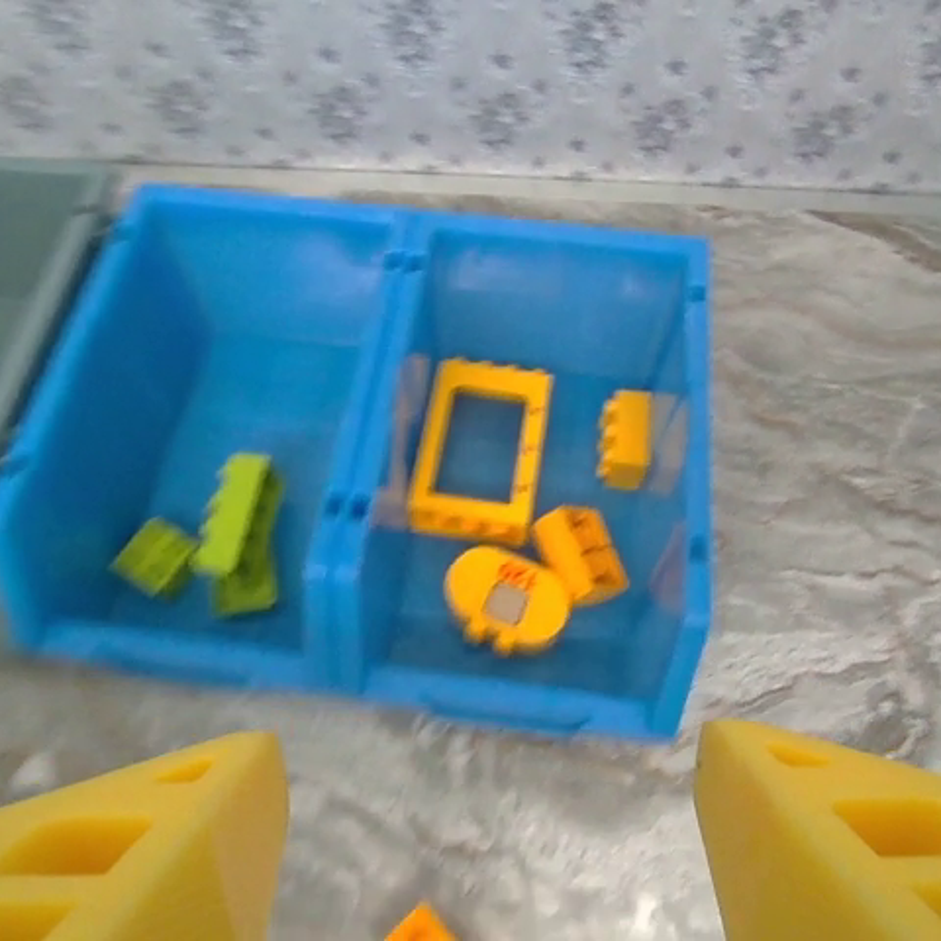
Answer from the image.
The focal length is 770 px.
Suppose a camera move to centre the lime green lego located at (153, 559) is too large. Which side of centre will the lime green lego located at (153, 559) end up on, left or right? right
Suppose two grippers wait at opposite side edges of the image. Which one, right or left, has the longer reach to the blue bin located at (224, 332)? right
Sharing only one half of the picture, right or left, which half would mostly leave out the blue bin located at (224, 332)? right
